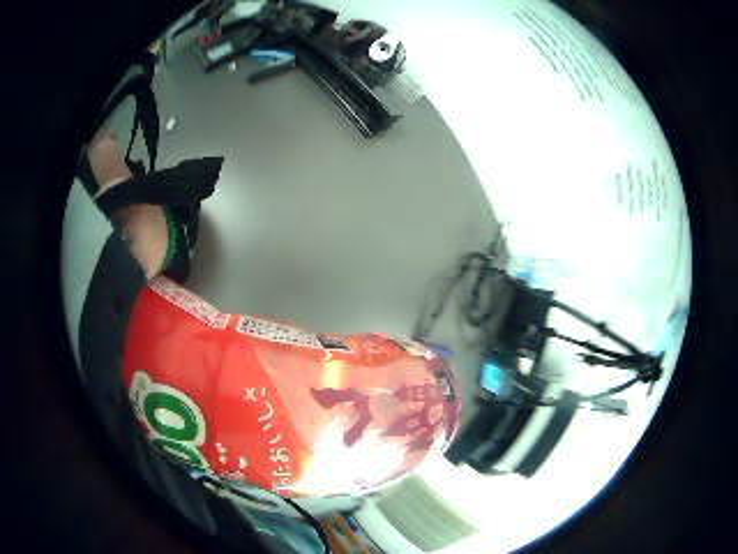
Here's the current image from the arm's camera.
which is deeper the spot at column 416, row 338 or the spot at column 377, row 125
The spot at column 416, row 338
